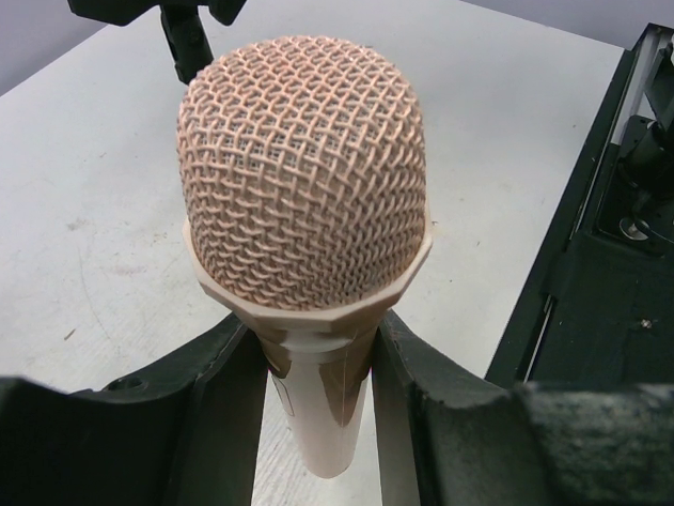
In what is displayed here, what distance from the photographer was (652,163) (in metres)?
0.428

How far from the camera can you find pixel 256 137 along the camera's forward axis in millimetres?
64

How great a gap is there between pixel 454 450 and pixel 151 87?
2.073 feet

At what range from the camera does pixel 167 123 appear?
530 millimetres

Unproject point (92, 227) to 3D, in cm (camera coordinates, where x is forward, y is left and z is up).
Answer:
(45.0, 26.5, 2.8)

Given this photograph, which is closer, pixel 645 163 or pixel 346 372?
pixel 346 372

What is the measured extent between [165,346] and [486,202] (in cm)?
35.9

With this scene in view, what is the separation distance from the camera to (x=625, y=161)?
0.464m

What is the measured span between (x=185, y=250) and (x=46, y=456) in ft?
1.361

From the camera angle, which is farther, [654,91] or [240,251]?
[654,91]

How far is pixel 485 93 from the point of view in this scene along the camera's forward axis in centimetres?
55.1

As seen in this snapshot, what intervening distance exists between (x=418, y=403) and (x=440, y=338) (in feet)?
1.098

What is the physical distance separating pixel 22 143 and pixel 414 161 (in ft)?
2.002

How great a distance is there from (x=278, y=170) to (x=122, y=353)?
1.244ft

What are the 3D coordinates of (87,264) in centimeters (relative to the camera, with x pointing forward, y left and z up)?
(42.5, 25.6, -1.2)

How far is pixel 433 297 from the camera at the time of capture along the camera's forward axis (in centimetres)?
40.3

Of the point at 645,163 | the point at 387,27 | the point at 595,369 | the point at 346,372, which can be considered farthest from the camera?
the point at 387,27

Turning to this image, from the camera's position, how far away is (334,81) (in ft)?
0.228

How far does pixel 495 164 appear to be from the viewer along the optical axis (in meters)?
0.488

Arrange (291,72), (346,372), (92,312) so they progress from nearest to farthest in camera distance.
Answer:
(291,72) < (346,372) < (92,312)

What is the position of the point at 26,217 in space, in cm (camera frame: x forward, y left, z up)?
(45.7, 34.4, 3.9)

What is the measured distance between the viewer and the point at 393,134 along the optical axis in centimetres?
6.8

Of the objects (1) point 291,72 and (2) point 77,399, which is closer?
(2) point 77,399
